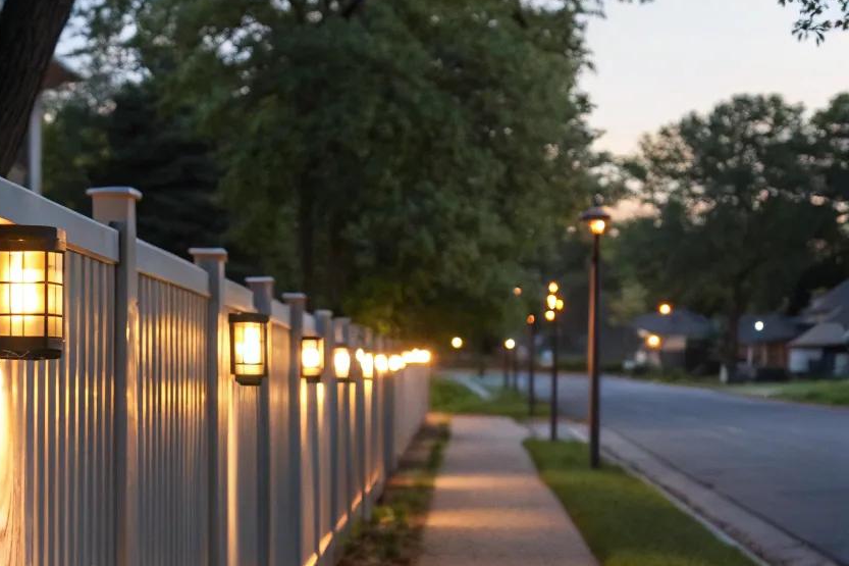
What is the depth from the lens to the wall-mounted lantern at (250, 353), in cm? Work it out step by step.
Edge pixels: (248, 312), (248, 385)
Physical size parallel to the image plane ≈ 35.5 cm
Size in pixels = 385 − 312 = 73 px
Focal length ≈ 1810 px
Depth = focal length × physical size ÷ size in pixels = 1810 × 35.5 ÷ 73 = 880.2 cm
